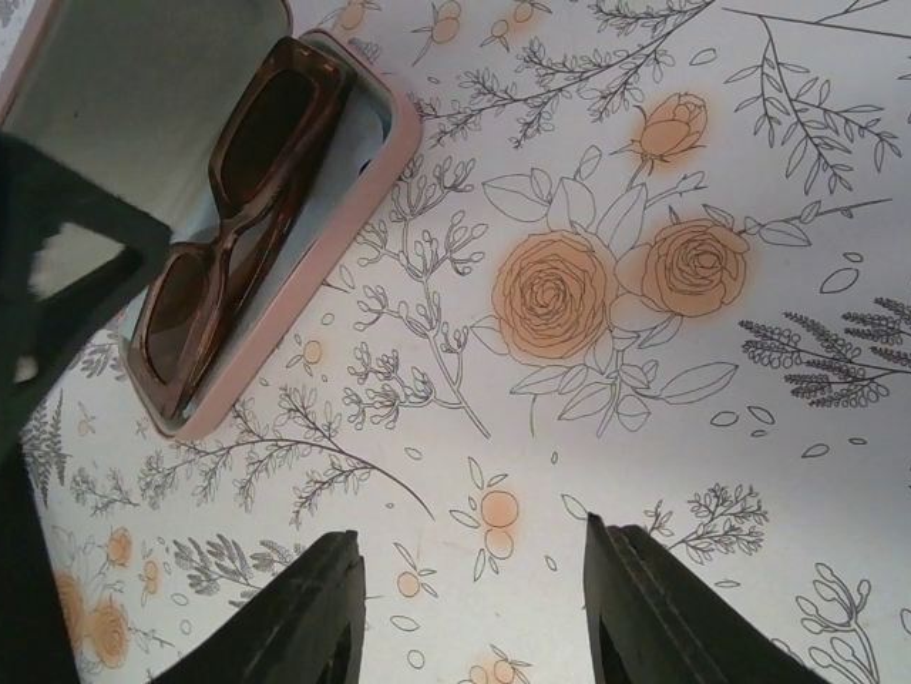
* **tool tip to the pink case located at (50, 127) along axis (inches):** 6
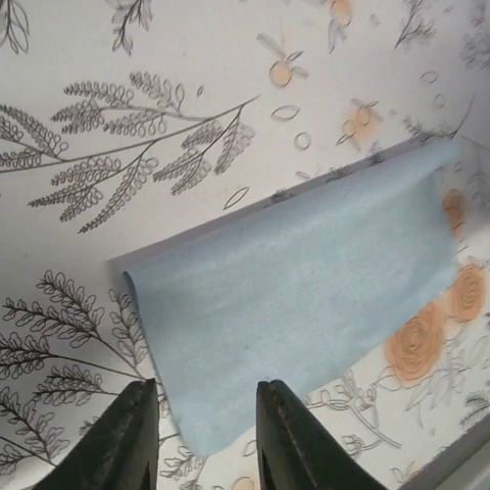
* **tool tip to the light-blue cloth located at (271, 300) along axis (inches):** 2
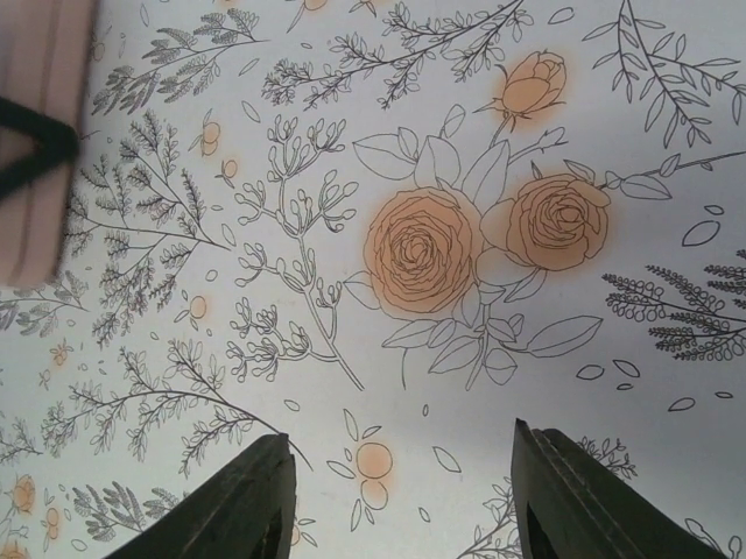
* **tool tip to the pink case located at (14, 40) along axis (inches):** 7
